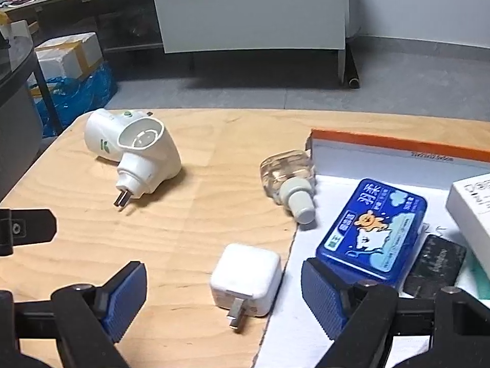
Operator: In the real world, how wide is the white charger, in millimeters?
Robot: About 43 mm
